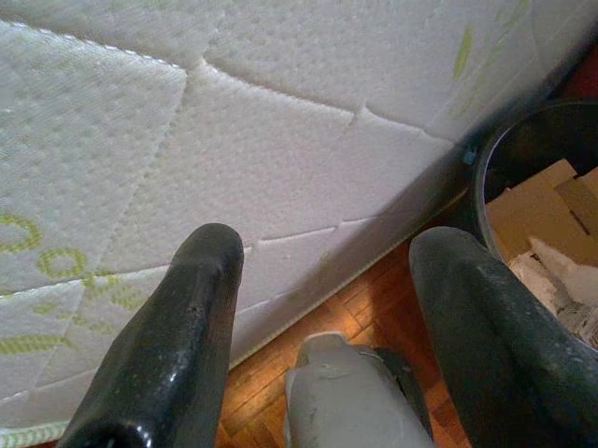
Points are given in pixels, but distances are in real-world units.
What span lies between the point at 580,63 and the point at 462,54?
341 millimetres

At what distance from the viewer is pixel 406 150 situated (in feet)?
1.027

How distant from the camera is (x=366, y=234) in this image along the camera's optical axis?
0.463 metres

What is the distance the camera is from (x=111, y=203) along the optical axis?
0.144 meters

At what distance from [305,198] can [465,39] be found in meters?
0.136

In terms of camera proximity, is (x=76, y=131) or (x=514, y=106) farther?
(x=514, y=106)

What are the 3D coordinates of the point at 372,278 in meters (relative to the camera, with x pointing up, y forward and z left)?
(-0.099, 0.675, -0.125)

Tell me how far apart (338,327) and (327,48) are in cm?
55.1

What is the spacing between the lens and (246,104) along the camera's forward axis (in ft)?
0.485

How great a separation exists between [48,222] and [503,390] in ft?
0.469

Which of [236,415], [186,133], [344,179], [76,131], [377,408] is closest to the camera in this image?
[76,131]

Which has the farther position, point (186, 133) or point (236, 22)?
point (186, 133)

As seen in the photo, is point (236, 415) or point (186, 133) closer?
point (186, 133)

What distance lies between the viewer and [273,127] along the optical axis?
0.559 ft

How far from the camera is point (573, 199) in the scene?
1.573 ft

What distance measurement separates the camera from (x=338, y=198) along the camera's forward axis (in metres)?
0.296

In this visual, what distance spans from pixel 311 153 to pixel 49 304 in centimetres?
14.7

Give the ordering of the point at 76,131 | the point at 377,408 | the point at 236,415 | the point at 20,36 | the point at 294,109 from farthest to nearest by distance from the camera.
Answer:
the point at 236,415
the point at 377,408
the point at 294,109
the point at 76,131
the point at 20,36

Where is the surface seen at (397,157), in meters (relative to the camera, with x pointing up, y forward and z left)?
(0.053, 0.310, -0.078)

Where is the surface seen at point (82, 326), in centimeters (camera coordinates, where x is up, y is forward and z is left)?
(-5.5, 20.2, 11.7)

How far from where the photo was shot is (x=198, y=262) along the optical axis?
0.077 metres

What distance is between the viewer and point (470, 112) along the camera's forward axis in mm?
344

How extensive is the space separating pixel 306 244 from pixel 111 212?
20.5cm
